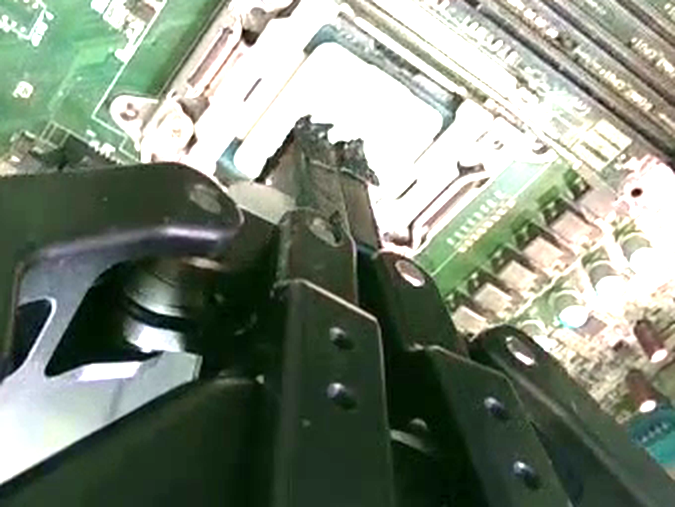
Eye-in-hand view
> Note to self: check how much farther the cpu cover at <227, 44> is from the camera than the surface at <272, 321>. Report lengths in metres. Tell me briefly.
Looks like 0.088 metres.
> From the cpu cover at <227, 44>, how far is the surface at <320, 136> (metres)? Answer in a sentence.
I get 0.043 metres.
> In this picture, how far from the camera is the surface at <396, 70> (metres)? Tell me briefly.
0.194 metres from the camera.
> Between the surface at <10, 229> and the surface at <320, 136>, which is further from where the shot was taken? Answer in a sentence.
I think the surface at <320, 136>.
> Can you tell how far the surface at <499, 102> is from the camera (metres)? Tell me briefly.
Close to 0.203 metres.
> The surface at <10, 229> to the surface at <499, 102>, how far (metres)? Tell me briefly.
Close to 0.146 metres.
